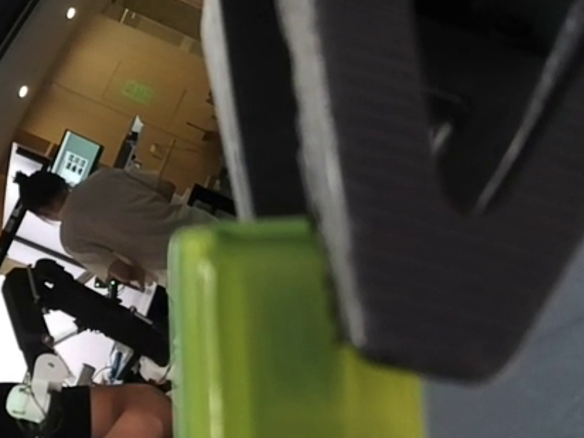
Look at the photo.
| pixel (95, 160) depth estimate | 352 cm |
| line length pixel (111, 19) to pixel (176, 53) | 68 cm |
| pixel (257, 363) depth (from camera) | 7 cm |
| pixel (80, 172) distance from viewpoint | 350 cm |
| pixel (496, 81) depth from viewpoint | 13 cm |
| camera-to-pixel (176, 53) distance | 651 cm |
